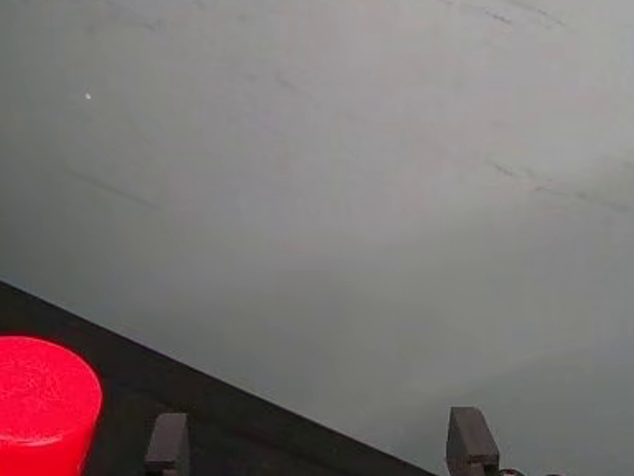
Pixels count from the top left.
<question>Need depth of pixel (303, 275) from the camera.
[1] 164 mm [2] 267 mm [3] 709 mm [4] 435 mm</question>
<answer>3</answer>
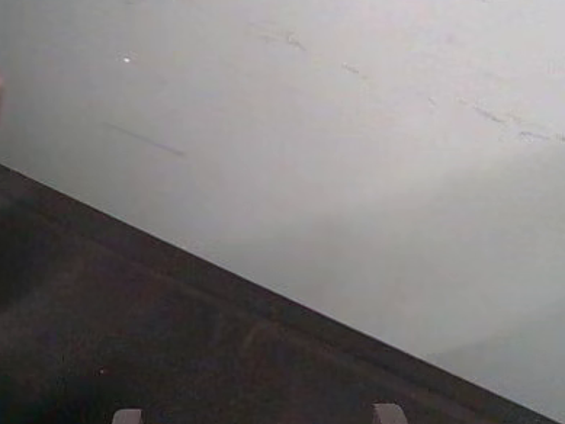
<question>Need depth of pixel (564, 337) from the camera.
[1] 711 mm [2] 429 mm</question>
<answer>1</answer>
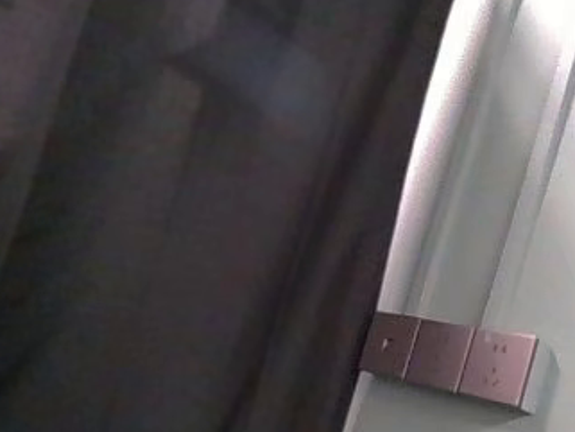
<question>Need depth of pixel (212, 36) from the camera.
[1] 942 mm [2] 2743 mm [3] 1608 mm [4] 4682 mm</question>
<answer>1</answer>
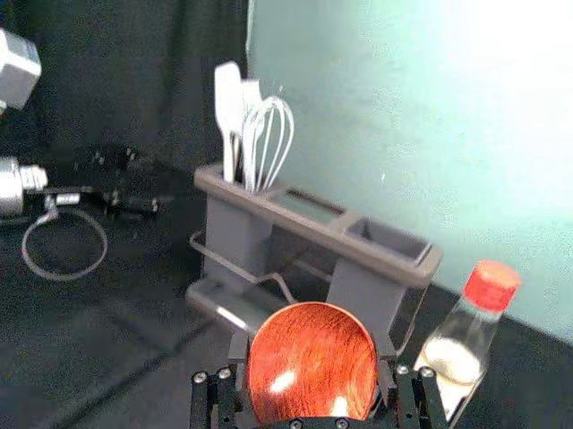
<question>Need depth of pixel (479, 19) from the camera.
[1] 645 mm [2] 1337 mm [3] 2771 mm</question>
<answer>1</answer>
